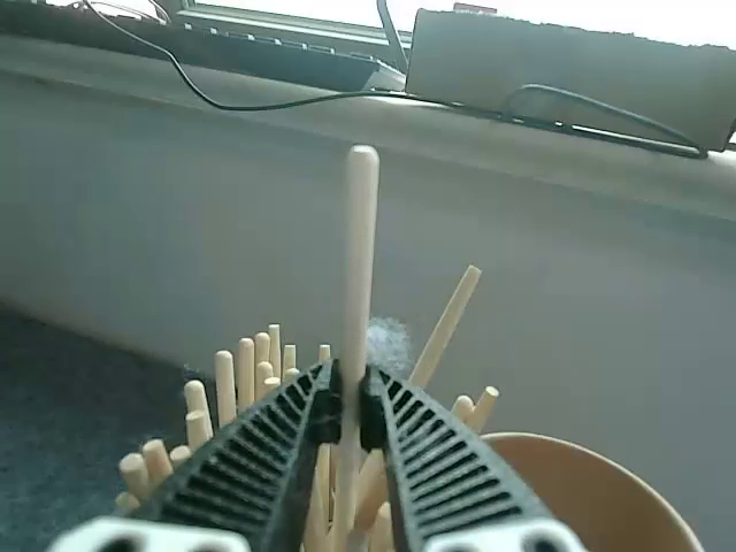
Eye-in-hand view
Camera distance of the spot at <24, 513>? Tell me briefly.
Approximately 317 millimetres.
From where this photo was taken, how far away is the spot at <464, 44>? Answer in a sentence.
The camera is 302 millimetres from the spot at <464, 44>.
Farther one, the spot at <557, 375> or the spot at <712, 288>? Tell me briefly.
the spot at <557, 375>
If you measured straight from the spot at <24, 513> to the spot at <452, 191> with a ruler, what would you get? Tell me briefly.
Roughly 337 millimetres in a straight line.
